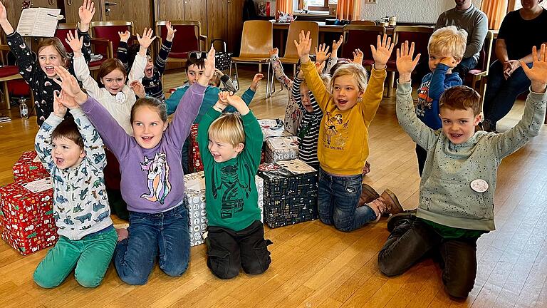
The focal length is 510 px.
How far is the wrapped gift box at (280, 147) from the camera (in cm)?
314.3
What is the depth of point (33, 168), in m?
2.787
